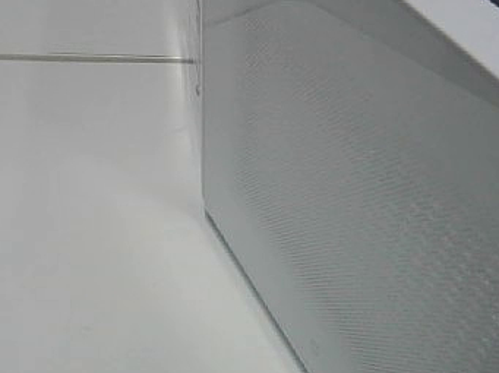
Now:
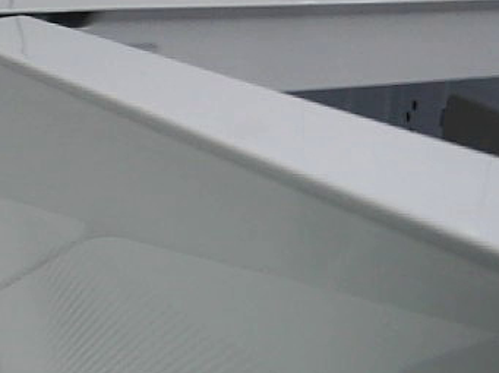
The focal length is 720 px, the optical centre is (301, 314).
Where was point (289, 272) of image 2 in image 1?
out of view
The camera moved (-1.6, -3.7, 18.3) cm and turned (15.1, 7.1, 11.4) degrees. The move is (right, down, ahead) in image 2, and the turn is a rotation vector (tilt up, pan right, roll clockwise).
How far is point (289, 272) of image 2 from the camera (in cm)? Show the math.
Match in image 1: out of view, so can't triangulate
Depth by eye ≈ 12.6 cm
